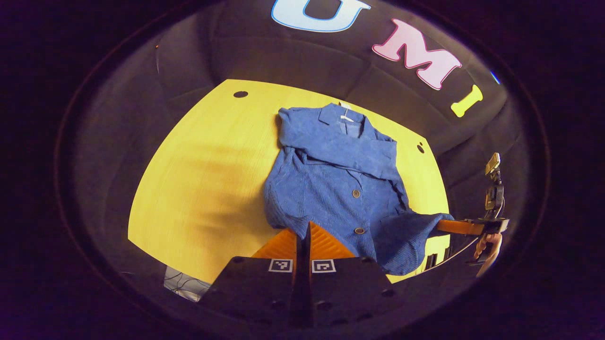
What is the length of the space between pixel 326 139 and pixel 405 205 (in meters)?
0.322

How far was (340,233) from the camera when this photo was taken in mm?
295

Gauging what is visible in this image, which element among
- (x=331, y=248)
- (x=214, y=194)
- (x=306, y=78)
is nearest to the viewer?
(x=331, y=248)

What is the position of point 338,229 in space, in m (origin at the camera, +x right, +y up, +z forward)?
(0.081, -0.137, 0.299)

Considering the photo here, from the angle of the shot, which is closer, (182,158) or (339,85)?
(182,158)

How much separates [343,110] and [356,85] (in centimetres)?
16.7

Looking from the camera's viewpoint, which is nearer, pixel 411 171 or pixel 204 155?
pixel 204 155

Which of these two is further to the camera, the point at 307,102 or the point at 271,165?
the point at 307,102

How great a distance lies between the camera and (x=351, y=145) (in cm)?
42.1

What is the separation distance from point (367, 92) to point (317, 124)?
35.0cm

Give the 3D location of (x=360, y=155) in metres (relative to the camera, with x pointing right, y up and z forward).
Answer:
(0.174, 0.060, 0.413)

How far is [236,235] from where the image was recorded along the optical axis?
253 millimetres

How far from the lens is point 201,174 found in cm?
30.0

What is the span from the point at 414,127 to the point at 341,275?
905mm

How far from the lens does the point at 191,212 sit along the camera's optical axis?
251 mm

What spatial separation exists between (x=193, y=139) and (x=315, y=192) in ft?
1.245

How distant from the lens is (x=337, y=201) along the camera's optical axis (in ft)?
1.096

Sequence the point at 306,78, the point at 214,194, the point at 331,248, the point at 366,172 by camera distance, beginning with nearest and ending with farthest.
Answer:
the point at 331,248, the point at 214,194, the point at 366,172, the point at 306,78

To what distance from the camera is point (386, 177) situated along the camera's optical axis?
401 mm

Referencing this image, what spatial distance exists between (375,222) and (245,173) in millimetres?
347

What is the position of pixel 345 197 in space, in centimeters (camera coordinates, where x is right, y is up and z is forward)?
(10.3, -6.2, 33.7)

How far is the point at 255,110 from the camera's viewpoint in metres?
0.454

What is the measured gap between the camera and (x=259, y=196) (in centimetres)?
30.8
